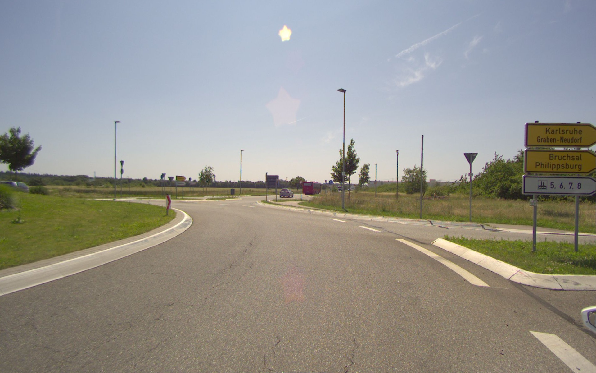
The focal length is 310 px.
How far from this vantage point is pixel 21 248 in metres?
5.22

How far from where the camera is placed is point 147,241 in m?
6.89

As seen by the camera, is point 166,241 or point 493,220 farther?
point 493,220

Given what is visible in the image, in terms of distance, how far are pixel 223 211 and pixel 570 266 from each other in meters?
13.4

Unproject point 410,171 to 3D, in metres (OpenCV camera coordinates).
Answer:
(27.67, -4.14, 76.85)

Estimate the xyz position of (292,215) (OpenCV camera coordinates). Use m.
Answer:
(-0.37, 1.23, 14.80)

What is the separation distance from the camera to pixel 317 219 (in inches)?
524

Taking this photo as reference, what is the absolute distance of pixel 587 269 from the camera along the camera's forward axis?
515 cm

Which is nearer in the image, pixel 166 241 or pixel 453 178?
pixel 166 241

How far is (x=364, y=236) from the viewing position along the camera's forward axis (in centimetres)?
905

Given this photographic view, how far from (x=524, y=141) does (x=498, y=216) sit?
12391 mm

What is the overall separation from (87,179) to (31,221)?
42.3 m

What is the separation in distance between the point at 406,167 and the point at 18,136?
238 ft

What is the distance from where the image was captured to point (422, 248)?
7.30m

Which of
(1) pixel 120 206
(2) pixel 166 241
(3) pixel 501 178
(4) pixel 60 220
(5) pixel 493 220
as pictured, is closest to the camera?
(2) pixel 166 241

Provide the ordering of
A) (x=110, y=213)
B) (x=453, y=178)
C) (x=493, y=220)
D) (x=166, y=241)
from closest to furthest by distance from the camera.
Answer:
(x=166, y=241) → (x=110, y=213) → (x=493, y=220) → (x=453, y=178)

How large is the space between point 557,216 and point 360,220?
1073 centimetres

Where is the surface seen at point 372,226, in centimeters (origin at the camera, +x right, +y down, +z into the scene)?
(271, 136, 1143)

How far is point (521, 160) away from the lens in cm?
678

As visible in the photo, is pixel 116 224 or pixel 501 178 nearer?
pixel 116 224

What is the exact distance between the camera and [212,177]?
174ft

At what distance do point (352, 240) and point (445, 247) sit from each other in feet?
7.57

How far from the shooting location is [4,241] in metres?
5.63
